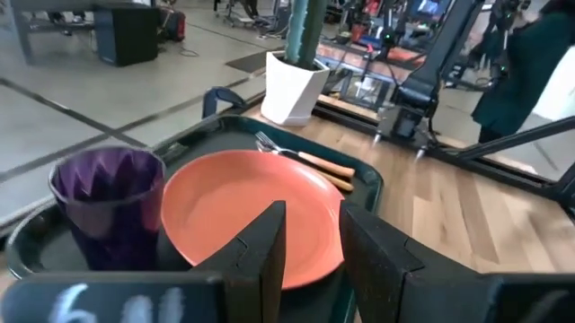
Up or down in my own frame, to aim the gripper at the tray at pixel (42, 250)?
In gripper coordinates, the vertical direction toward the tray at pixel (42, 250) is down.
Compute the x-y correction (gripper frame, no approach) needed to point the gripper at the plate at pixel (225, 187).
It's 0.108 m to the left and 0.127 m down in the gripper's frame.
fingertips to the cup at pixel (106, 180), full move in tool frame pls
In the tool frame, the offset from the fingertips to the cup at pixel (106, 180) is 0.195 m to the left, 0.060 m down and 0.170 m forward.
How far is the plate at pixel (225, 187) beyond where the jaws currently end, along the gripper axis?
Roughly 0.301 m.
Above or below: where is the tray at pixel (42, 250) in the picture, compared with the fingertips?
The tray at pixel (42, 250) appears below the fingertips in the picture.
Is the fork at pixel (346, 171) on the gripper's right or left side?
Right for the fork at pixel (346, 171).
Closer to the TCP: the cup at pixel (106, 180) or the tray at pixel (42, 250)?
The cup sits closer.
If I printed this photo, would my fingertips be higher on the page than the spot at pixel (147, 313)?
Yes.
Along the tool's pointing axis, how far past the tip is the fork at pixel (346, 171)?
I'd say 0.407 m.
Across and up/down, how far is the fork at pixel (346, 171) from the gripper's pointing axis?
The in-plane displacement from the gripper axis to the fork at pixel (346, 171) amounts to 0.094 m to the right and 0.143 m down.
